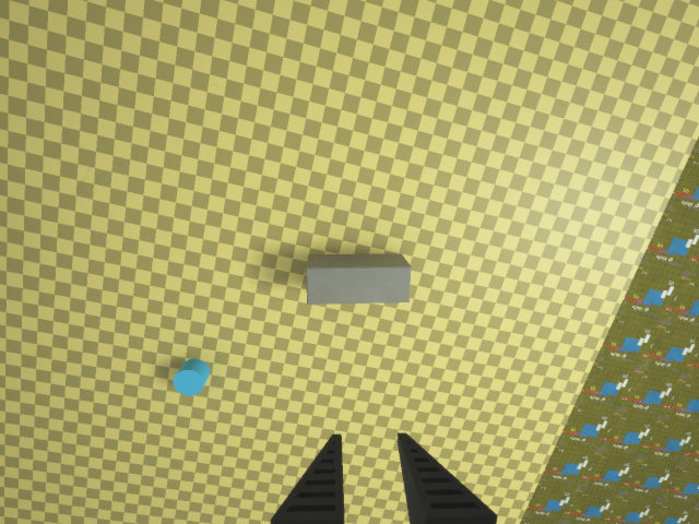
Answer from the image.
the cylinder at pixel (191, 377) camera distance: 16 in
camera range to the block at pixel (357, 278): 14 in
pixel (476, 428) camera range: 19 in
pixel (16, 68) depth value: 13 in
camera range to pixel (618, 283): 17 in
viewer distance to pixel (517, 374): 18 in
